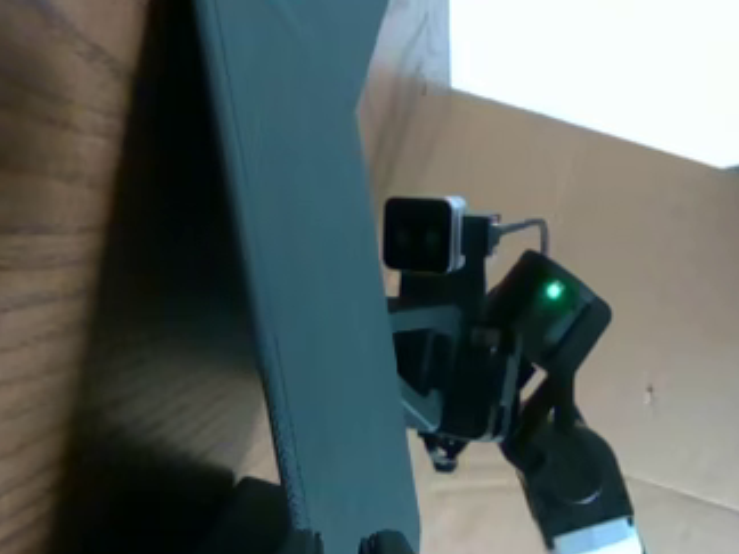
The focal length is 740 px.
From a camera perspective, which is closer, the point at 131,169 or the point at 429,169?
the point at 131,169

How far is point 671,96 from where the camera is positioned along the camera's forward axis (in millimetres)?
758

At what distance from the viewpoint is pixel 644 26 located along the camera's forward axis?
613 mm

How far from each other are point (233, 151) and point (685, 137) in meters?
0.86

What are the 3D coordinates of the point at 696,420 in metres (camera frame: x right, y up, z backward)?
(0.429, -0.189, -0.974)

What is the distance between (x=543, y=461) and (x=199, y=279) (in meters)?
0.33

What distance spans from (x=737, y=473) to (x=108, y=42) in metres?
1.05

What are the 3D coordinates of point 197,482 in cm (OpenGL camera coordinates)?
(-5.7, -6.8, -24.1)

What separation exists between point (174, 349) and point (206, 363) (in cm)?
3.1

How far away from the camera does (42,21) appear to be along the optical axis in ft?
0.30

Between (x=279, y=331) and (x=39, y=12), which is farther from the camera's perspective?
(x=279, y=331)

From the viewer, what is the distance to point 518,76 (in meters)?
0.87

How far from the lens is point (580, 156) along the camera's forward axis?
0.98 metres

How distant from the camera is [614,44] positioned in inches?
26.51

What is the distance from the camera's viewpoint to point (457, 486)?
1.03 metres

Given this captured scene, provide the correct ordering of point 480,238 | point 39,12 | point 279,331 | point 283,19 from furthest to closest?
point 480,238
point 283,19
point 279,331
point 39,12

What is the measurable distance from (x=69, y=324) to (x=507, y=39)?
0.71 metres

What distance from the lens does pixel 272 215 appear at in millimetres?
135

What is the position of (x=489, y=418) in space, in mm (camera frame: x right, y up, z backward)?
(61, -72, -377)

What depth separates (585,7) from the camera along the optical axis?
0.62 m

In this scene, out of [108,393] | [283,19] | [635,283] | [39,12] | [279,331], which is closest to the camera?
[39,12]
